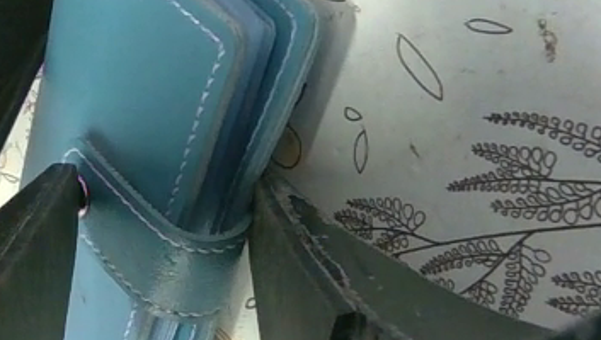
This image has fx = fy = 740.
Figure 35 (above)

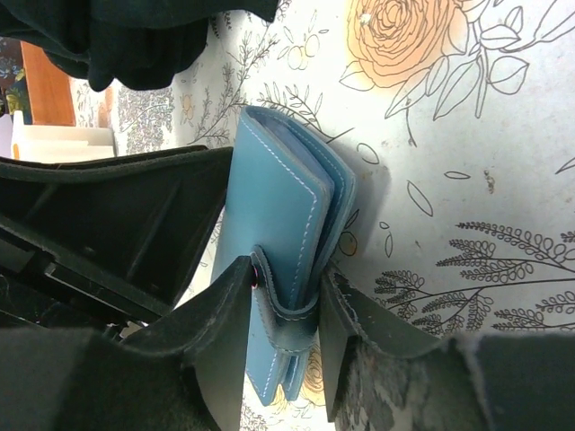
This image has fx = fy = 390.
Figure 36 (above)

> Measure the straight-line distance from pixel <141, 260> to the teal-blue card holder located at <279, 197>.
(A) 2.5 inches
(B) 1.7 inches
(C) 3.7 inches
A
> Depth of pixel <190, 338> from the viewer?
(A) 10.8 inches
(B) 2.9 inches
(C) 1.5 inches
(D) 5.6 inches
B
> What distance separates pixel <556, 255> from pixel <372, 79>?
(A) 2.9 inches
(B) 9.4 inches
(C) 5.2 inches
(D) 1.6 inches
A
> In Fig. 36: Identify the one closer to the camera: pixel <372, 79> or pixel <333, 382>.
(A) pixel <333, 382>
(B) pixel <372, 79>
A
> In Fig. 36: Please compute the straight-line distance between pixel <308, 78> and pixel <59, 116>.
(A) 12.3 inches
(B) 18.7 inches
B
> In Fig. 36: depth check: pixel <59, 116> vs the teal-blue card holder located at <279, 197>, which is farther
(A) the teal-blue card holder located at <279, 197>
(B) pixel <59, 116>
B
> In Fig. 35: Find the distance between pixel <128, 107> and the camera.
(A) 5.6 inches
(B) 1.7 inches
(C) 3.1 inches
A
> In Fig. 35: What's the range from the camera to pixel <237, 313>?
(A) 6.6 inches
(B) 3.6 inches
A
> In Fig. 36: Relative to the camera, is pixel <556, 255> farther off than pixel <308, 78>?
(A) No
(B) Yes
A
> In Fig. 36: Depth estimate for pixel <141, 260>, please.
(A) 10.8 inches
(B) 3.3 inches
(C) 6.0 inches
C
